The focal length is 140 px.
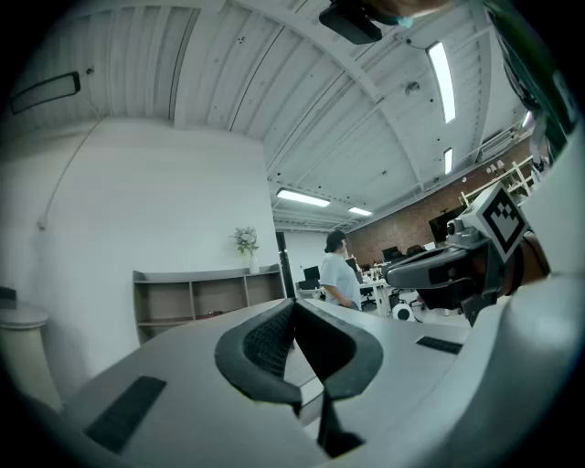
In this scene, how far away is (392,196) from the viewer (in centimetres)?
448.6

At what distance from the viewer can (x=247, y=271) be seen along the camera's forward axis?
100.1cm

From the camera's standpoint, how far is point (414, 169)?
2687 millimetres

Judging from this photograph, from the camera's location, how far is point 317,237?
583.1 centimetres

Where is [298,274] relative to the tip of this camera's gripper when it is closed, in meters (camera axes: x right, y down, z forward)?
(0.150, 1.401, 4.490)

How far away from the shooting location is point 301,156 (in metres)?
2.308

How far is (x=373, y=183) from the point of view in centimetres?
349.4

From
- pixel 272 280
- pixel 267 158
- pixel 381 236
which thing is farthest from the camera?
pixel 381 236

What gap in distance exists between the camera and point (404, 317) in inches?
63.99

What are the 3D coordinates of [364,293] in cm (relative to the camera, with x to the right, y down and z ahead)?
(201.3, 176.3, 350.1)

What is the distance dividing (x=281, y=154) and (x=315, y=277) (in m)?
3.516

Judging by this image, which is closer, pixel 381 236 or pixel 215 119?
pixel 215 119

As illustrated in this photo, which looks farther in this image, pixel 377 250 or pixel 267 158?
pixel 377 250

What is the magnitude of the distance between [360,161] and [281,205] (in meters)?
2.243

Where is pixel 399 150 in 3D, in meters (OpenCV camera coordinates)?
(2.348, -1.822, 2.335)

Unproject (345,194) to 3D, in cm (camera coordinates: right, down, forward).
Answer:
(152.1, -113.7, 387.3)

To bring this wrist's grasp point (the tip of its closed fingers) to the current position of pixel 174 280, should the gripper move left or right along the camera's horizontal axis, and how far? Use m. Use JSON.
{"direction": "left", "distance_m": 0.712}

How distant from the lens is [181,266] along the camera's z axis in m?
0.753

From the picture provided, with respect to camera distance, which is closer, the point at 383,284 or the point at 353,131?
the point at 353,131

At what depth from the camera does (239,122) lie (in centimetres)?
142.1

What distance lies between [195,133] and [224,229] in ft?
3.962

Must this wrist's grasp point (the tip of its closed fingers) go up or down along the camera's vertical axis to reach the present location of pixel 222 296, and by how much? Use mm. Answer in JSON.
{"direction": "down", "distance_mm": 395}

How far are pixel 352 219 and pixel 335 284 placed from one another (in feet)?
16.256

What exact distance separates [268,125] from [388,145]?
240.5cm

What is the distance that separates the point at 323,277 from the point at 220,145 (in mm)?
1803

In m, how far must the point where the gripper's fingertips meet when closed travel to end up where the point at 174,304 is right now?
1.007

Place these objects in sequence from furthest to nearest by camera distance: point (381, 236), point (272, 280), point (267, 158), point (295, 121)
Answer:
1. point (381, 236)
2. point (267, 158)
3. point (295, 121)
4. point (272, 280)
